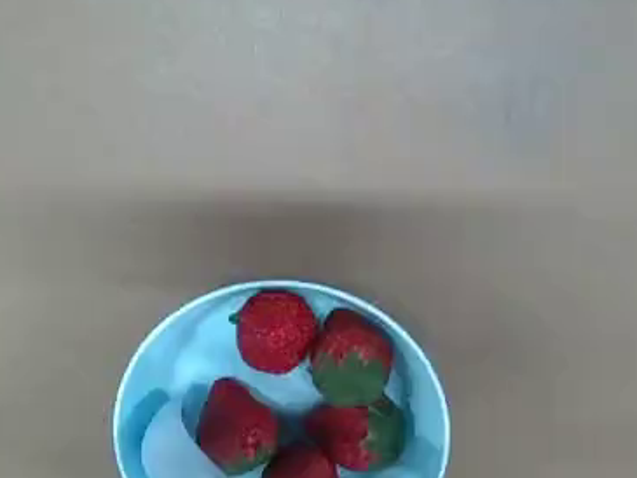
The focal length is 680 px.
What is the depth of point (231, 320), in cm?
26.3
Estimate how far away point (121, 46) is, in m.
0.245
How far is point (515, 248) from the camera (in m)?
0.266
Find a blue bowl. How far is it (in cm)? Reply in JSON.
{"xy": [187, 351], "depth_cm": 26.4}
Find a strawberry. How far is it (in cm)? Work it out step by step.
Location: (238, 428)
Edges: (204, 403), (267, 458)
Apparent span = sqrt((267 - 204)^2 + (458 - 403)^2) = 84 px
Physical span: about 3.3 cm
Distance from the camera = focal length * physical span / apparent span = 680 * 3.3 / 84 = 26.7 cm
